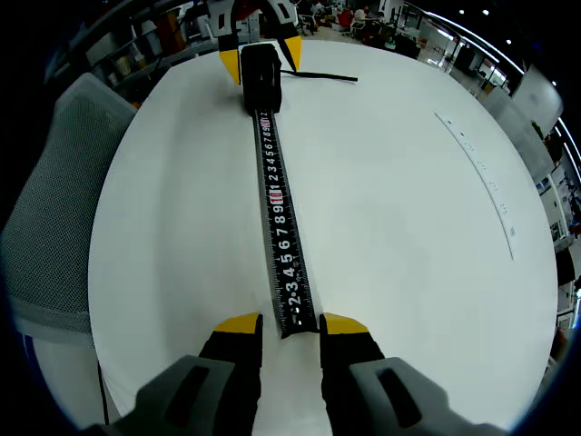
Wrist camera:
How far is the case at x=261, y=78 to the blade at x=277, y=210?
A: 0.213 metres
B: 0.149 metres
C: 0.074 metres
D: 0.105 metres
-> B
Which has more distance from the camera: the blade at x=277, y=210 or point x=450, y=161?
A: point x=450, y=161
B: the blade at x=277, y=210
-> A
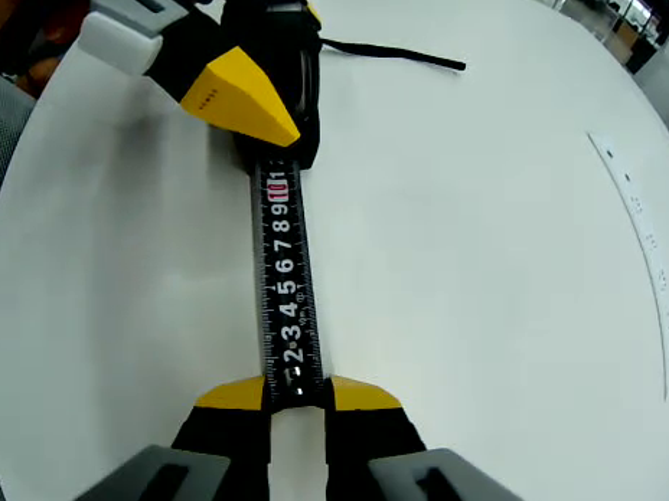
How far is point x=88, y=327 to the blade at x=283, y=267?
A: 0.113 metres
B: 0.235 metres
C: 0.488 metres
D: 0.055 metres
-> A
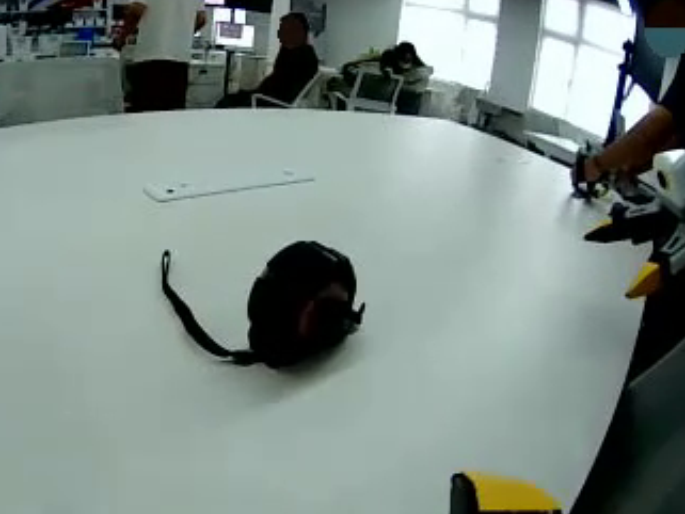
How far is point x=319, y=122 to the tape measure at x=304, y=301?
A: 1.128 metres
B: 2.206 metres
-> A
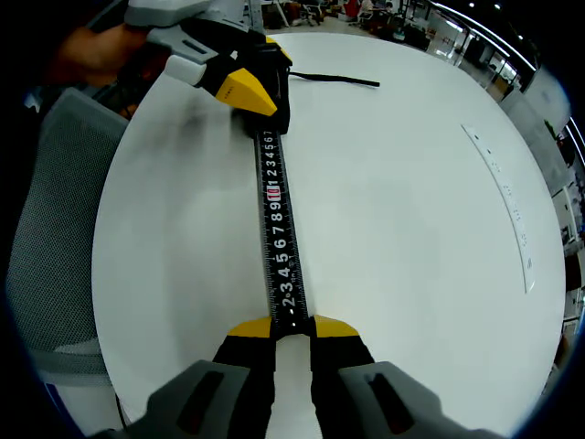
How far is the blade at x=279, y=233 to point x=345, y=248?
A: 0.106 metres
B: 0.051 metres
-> B
